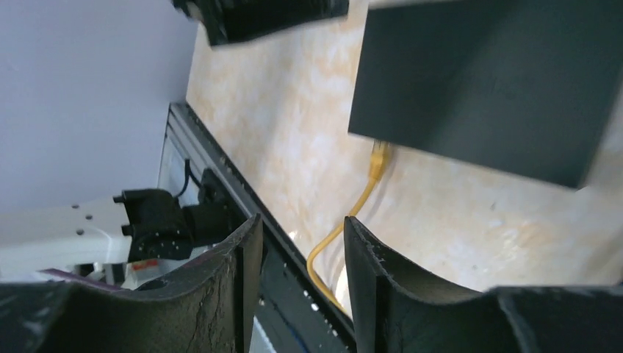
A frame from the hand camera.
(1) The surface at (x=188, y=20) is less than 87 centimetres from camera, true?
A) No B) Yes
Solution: B
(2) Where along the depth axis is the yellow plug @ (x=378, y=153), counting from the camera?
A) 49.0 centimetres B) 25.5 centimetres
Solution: B
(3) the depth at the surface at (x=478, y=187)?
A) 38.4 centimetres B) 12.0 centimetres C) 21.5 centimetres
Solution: C
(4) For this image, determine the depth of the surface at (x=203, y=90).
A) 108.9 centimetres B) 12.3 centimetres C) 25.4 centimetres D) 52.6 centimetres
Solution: D
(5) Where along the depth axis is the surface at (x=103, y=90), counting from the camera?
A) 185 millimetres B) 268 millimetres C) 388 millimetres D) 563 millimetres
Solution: D
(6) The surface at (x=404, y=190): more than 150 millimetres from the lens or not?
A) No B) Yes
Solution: B
